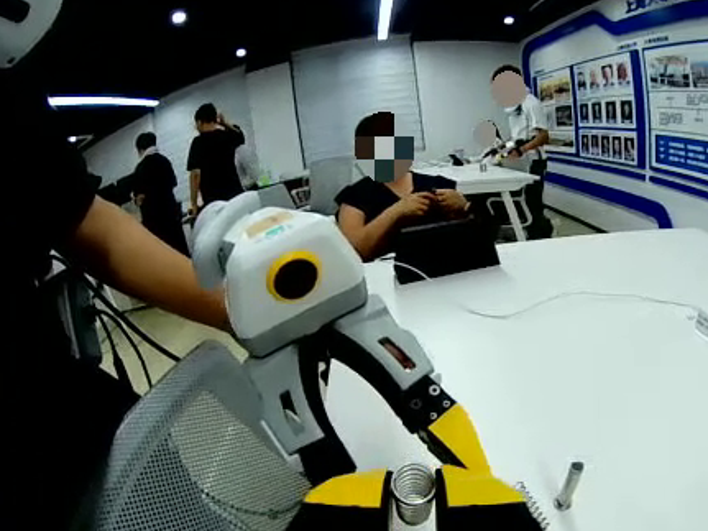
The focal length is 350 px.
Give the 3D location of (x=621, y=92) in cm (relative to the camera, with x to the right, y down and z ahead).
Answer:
(222.0, -164.7, 208.9)

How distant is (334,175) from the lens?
378.4cm

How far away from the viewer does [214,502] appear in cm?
23.0

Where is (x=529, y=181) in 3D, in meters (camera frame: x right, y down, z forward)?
(1.126, -0.584, 2.024)

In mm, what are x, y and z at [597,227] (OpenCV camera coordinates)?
(2582, -489, 3059)

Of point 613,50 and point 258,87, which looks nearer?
point 613,50

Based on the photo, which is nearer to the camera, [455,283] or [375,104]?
[455,283]

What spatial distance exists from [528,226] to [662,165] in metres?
1.304

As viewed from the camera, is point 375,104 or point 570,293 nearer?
point 570,293

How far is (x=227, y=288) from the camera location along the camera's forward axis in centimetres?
16.4

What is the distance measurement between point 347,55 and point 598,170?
3505mm

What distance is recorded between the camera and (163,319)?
2.943 m

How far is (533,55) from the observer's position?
138.76 inches

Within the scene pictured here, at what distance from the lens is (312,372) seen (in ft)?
0.639

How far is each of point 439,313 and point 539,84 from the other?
448.6 centimetres

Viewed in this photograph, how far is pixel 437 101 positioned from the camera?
4.287 metres

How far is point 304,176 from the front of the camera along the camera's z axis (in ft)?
14.721

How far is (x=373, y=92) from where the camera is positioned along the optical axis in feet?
14.170

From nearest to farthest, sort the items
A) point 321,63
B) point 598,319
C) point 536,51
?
point 598,319
point 536,51
point 321,63

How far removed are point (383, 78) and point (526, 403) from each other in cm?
478.2

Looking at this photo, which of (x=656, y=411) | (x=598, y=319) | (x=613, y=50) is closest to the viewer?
(x=656, y=411)

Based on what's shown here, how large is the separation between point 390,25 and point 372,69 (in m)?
0.700

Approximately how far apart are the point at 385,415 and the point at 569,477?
0.720ft
